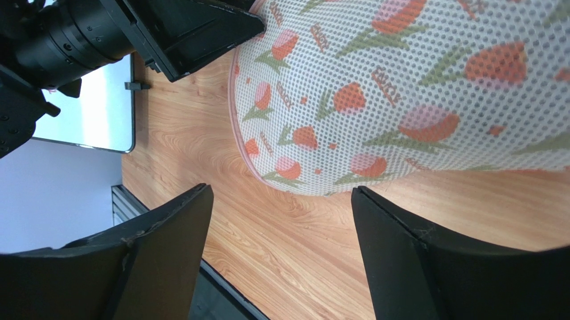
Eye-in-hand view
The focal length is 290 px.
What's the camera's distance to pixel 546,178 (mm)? 163 millimetres
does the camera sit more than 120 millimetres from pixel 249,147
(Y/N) Y
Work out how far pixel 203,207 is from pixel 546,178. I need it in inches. 7.5 inches
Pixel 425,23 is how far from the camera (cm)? 14.0 centimetres
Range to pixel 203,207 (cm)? 13.7 centimetres
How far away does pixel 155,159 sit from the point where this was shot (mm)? 544 millimetres
